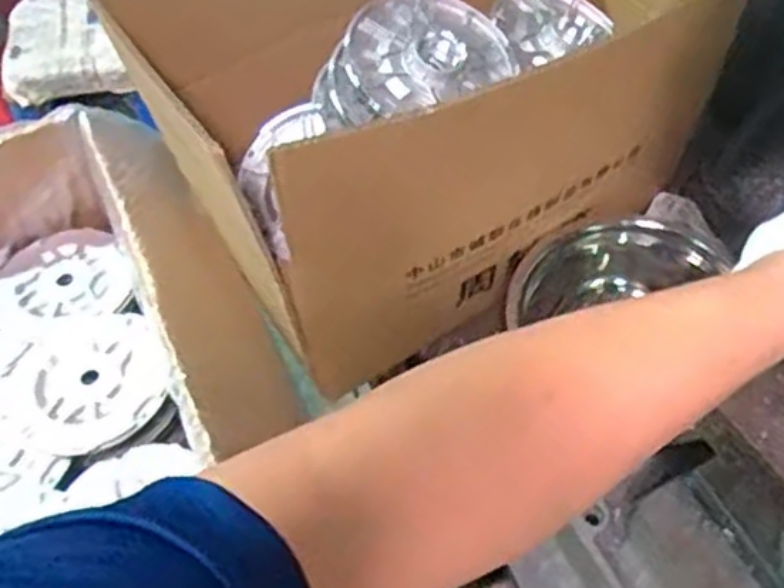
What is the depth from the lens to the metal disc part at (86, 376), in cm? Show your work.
Opposite edges: (6, 380), (168, 380)
Actual size across the view ≈ 15.0 cm
Apparent size = 168 − 6 = 162 px
Focal length ≈ 850 px
Depth = focal length × actual size ÷ apparent size = 850 × 15.0 ÷ 162 = 78.7 cm
